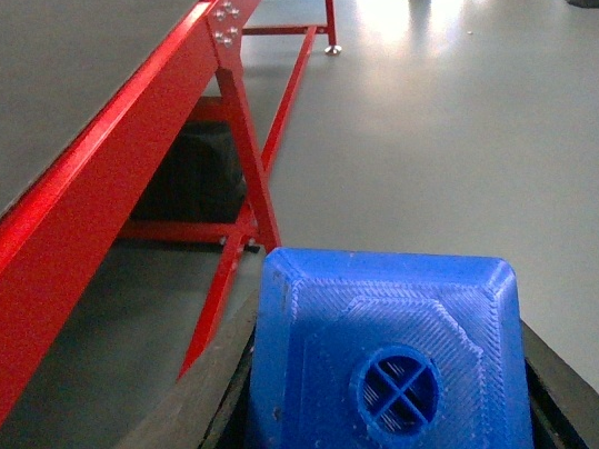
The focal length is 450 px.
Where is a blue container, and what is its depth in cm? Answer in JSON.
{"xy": [390, 351], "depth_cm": 6.6}
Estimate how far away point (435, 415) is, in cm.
6.4
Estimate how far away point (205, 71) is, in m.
0.754
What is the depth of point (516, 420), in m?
0.066
